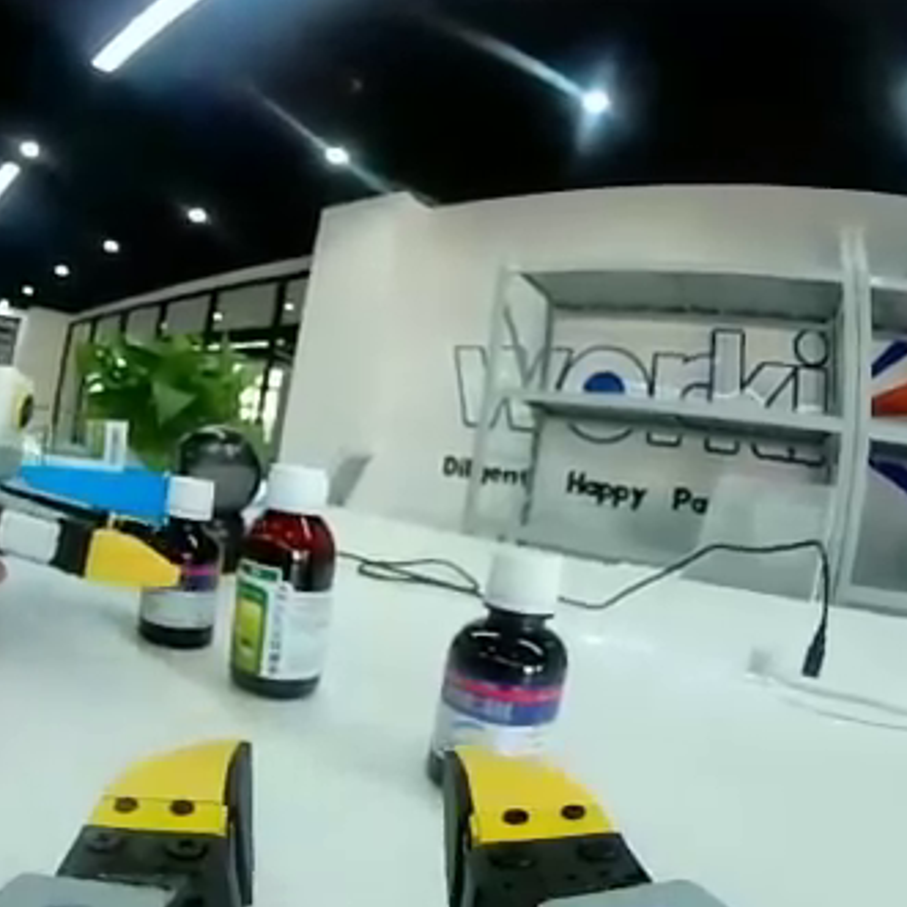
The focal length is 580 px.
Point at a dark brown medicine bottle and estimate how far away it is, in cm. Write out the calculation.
Location: (280, 579)
Endpoints: (274, 697), (296, 465)
Size in the image = sqrt((296 - 274)^2 + (697 - 465)^2) = 233 px
Actual size ≈ 11.6 cm
Distance from the camera = focal length * actual size / size in the image = 580 * 11.6 / 233 = 28.9 cm
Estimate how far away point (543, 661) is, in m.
0.20
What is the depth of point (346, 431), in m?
3.42
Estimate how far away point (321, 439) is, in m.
3.54
